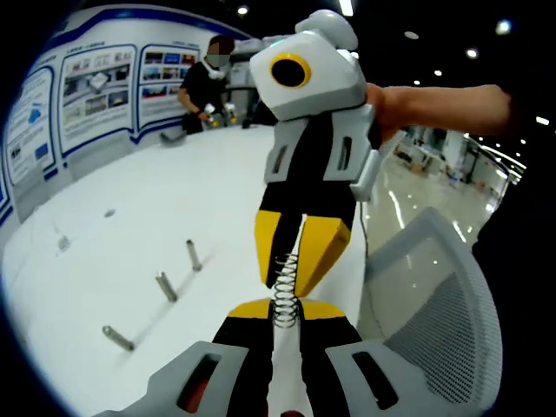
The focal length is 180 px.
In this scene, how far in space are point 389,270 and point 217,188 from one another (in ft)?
1.53

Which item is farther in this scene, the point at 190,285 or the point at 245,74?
the point at 245,74

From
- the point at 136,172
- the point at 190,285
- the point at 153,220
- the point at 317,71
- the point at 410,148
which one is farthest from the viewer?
the point at 410,148

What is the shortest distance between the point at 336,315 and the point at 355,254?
281 mm

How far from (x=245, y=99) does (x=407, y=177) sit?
392.4 cm

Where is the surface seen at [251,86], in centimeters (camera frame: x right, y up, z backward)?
(-39.9, 172.8, -207.2)

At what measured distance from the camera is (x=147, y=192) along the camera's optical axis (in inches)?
17.35

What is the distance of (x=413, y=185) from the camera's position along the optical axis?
3143mm

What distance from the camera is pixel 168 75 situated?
59.01 inches

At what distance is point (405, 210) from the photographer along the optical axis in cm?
217.6

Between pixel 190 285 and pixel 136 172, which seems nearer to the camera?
pixel 190 285

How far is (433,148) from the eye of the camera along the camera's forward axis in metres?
3.99

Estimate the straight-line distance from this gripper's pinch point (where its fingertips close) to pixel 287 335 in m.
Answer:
0.13

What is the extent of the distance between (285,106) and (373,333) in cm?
31.6

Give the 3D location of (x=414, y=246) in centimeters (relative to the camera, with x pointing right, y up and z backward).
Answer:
(22.3, -5.6, -24.4)

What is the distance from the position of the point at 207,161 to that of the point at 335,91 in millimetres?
682

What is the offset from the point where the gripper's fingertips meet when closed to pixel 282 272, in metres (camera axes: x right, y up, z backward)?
(-0.002, 0.022, 0.006)

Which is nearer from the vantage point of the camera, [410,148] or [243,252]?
[243,252]

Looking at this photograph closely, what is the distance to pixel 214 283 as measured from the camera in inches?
9.84

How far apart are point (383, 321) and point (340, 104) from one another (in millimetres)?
297

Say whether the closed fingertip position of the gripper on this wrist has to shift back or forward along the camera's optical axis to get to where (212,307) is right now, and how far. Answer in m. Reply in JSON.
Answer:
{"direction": "forward", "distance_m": 0.101}

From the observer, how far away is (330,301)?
0.24 meters

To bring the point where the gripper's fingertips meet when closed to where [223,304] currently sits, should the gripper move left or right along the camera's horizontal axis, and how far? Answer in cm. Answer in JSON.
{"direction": "left", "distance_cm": 8.2}

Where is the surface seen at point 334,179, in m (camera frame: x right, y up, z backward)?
(0.031, 0.019, -0.102)

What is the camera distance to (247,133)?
1.26m

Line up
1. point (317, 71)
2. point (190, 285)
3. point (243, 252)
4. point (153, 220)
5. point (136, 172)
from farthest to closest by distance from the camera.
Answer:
point (136, 172) → point (153, 220) → point (243, 252) → point (190, 285) → point (317, 71)

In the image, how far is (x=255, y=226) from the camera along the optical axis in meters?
0.12
